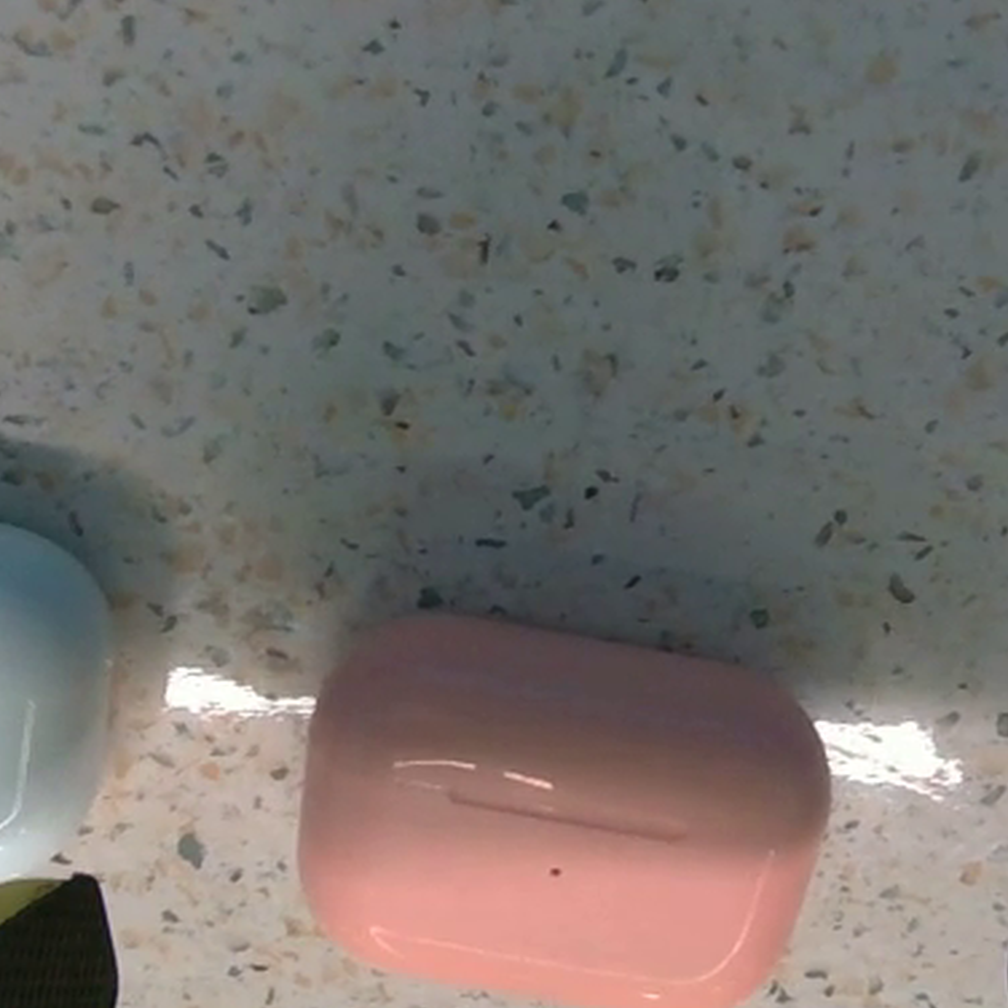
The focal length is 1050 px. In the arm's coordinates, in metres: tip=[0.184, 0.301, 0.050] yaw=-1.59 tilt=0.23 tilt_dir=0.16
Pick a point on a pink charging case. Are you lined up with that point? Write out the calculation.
Pink charging case: pixel (556, 816)
Spot straight below the gripper: (568, 794)
Error right in the picture ≈ -0.001 m
Error up in the picture ≈ -0.003 m
Picture right, in the arm's axes = (cos(yaw), sin(yaw)) = (cos(-1.59), sin(-1.59)) = (-0.019, -1.000)
Picture up, in the arm's axes = (-sin(yaw), cos(yaw)) = (1.000, -0.019)
Move = error right × picture right + error up × picture up = -0.001 × (-0.019, -1.000) + (-0.003) × (1.000, -0.019) = (-0.003, 0.001) m
Target = tip + move = (0.184, 0.301) + (-0.003, 0.001) = (0.181, 0.302) m
Length of the move = √((-0.003)² + 0.001²) = 0.003 m
Lined up (within 0.02 m)? 0.003 < 0.02, so yes
